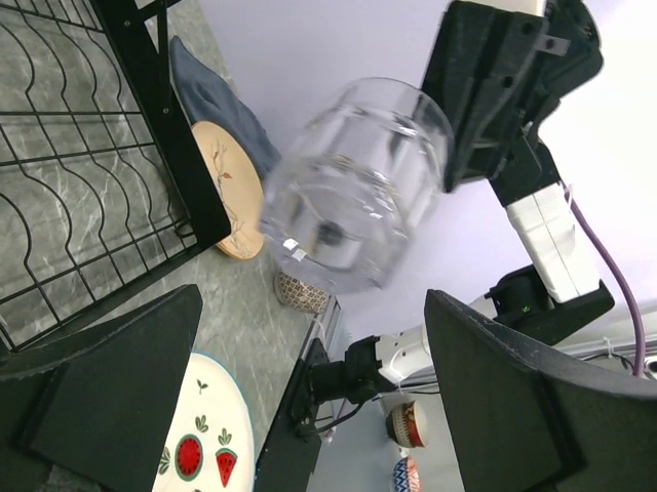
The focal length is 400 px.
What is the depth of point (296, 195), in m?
0.158
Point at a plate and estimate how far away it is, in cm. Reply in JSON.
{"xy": [229, 164], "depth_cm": 62.4}
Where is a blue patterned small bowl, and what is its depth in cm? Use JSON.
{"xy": [404, 474], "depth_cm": 91.7}
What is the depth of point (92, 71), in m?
0.427
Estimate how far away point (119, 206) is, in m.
0.412
